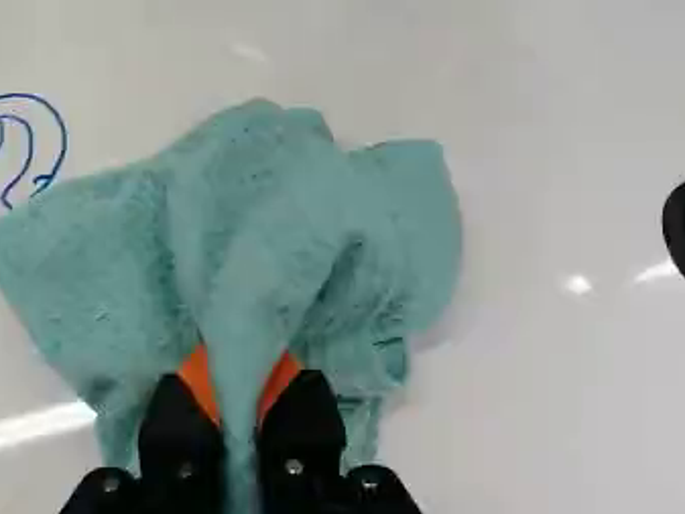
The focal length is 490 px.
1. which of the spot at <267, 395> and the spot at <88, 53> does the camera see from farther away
the spot at <88, 53>
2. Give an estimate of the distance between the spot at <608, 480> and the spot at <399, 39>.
254 mm
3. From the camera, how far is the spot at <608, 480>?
219 mm
